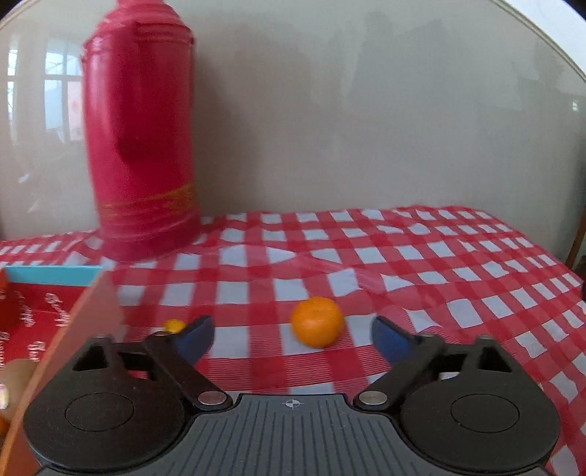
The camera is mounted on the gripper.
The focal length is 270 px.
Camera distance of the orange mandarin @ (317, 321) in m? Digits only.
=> 0.189
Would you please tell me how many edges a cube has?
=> Twelve edges
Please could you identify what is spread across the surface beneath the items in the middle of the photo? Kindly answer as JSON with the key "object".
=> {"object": "tablecloth"}
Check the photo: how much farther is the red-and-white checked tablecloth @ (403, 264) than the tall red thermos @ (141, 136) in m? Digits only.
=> 0.071
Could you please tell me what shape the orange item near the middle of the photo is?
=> The orange item is round.
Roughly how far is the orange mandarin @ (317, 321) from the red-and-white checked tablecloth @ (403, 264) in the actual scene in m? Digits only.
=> 0.168
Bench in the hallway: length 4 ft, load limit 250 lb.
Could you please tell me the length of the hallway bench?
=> The hallway bench is 4 ft long.
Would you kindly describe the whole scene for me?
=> A black gripper reaches in over a table covered with a red-and-white patterned cloth. A round orange item sits near the middle, with a small yellow item to its left and a tall red container behind them. Part of a white-sided box is visible at the left edge, and the background is pale grey.
